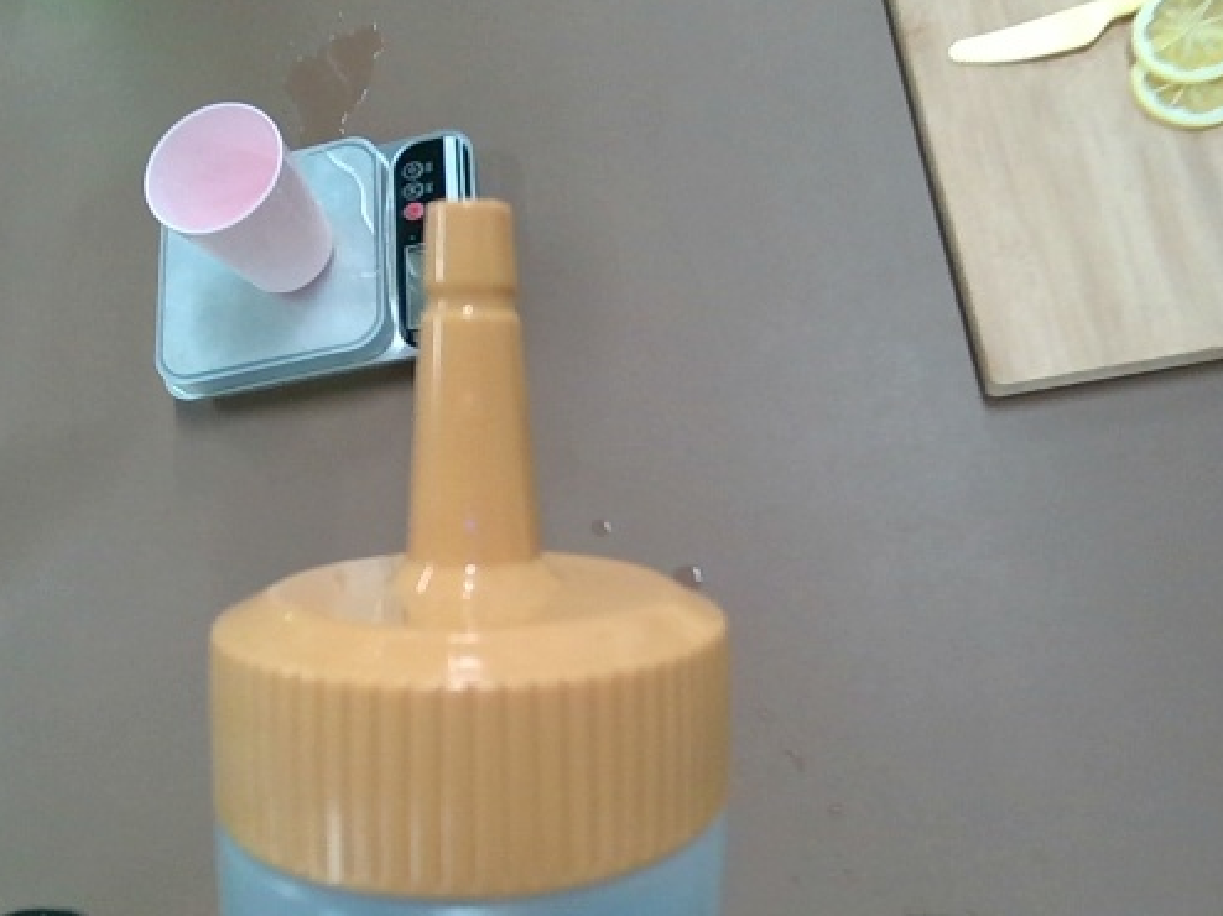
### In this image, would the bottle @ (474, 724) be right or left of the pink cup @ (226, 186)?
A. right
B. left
A. right

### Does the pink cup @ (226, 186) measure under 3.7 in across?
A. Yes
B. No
A. Yes

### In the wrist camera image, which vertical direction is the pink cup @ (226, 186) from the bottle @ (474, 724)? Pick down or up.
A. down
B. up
B. up

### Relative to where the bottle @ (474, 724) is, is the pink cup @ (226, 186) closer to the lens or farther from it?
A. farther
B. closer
A. farther

